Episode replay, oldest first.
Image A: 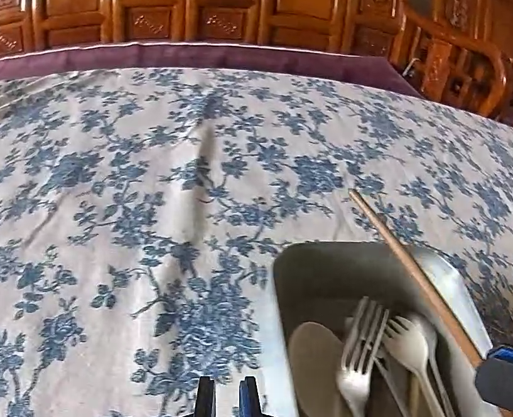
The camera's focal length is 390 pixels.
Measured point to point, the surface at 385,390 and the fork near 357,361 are 3 cm apart.
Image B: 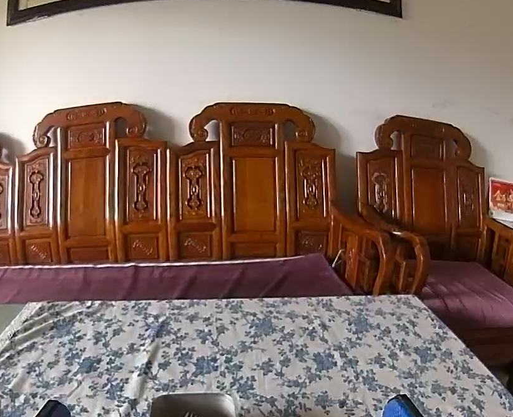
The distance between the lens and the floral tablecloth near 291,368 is 67 cm.
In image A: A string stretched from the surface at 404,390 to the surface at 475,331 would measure 5 cm.
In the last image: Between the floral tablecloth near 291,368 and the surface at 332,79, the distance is 134 cm.
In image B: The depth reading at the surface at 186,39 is 155 cm.
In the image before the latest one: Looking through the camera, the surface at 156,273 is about 25 cm away.
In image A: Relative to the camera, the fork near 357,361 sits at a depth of 19 cm.
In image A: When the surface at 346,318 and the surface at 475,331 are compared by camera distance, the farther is the surface at 346,318.
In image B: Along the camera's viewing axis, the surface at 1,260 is 148 cm out.
